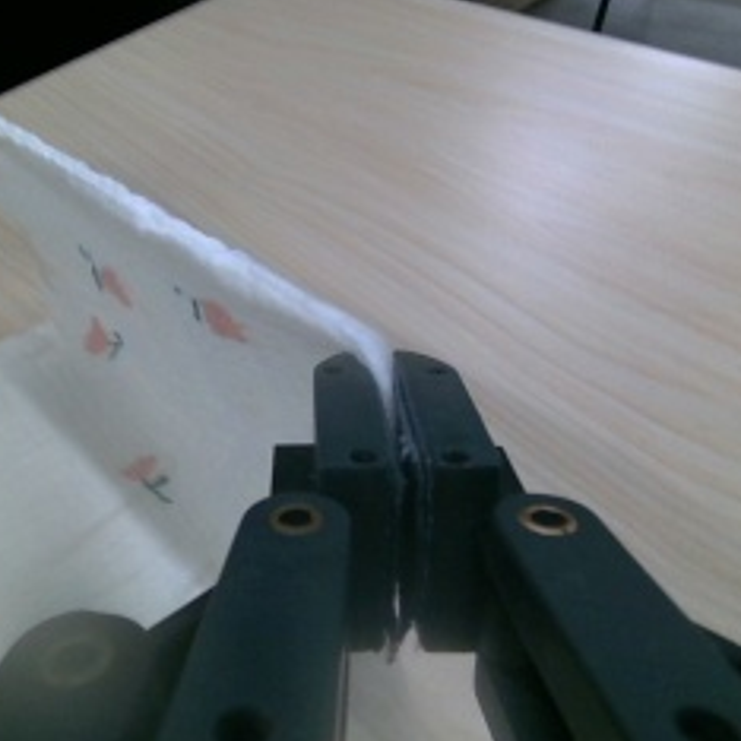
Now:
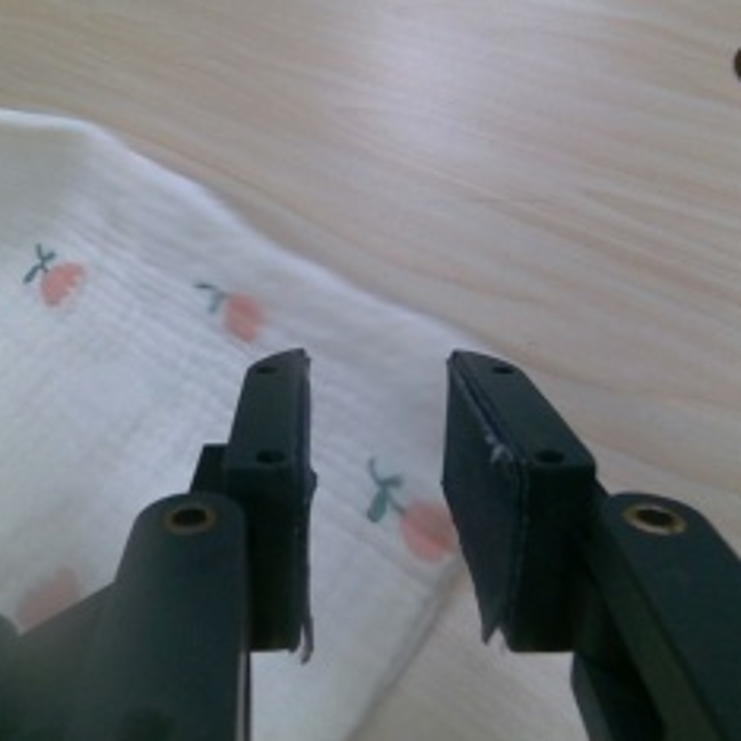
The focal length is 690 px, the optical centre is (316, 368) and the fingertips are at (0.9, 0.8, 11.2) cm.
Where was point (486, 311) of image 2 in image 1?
[661, 397]
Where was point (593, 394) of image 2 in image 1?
out of view
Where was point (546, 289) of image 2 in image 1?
[715, 387]
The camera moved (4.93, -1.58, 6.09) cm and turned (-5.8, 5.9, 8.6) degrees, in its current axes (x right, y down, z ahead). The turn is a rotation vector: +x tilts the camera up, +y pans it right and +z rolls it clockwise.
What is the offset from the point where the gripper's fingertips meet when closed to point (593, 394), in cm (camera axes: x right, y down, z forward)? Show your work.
Match in image 1: out of view, so can't triangulate
Depth ≈ 17.7 cm
Right of the camera = (x - centre x) * depth / focal length = (593 - 316) * 17.7 / 690 = 7.1 cm
Down from the camera = (y - centre y) * depth / focal length = (394 - 368) * 17.7 / 690 = 0.7 cm
Offset = (right, down, depth) - fingertips = (7.1, 0.7, 17.7) - (0.9, 0.8, 11.2) = (6.2, -0.1, 6.5) cm
Would closing now pinch that exact spot? no
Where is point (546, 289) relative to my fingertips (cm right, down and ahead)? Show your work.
Match in image 1: (715, 387)
Lens distortion: small
With the camera's turn undone = (715, 387) rotated by (5.8, -5.9, -8.6) degrees = (621, 266)
Shift in x = 621 - 546 = 75 px
Pixels from centre = 621 - 316 = 305 px
Depth = (focal length * move right - pixels from centre * move ahead) / shift = (690 * 4.93 - 305 * 6.09) / 75 = (3401.7 - 1857.45) / 75 = 1544.25 / 75 = 20.6 cm
Right of the camera = (x - centre x) * depth / focal length = (546 - 316) * 20.6 / 690 = 6.9 cm
Down from the camera = (y - centre y) * depth / focal length = (289 - 368) * 20.6 / 690 = -2.4 cm
Offset = (right, down, depth) - fingertips = (6.9, -2.4, 20.6) - (0.9, 0.8, 11.2) = (6.0, -3.2, 9.4) cm
Would closing now pinch that exact spot? no
